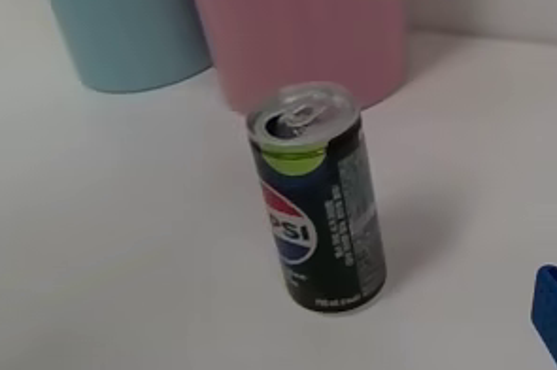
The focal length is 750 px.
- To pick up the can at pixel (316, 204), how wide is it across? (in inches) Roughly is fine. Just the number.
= 2
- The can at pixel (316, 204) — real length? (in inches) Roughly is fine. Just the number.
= 4
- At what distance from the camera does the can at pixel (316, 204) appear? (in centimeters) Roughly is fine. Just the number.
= 33
